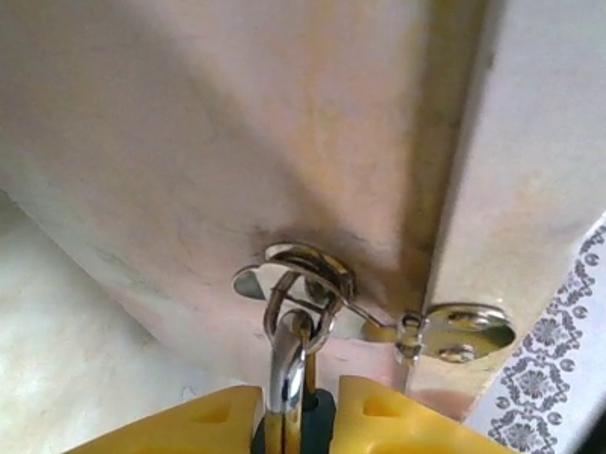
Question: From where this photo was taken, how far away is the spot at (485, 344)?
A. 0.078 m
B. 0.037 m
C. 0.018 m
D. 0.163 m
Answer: A

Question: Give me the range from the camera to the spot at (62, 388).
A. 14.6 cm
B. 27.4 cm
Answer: A

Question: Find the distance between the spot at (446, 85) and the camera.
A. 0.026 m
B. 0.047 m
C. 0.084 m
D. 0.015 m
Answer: B

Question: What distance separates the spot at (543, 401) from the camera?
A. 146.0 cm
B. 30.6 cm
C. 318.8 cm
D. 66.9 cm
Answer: D

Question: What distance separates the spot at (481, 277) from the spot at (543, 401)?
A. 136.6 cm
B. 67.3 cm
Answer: B

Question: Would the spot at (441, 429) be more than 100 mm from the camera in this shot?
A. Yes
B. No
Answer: B

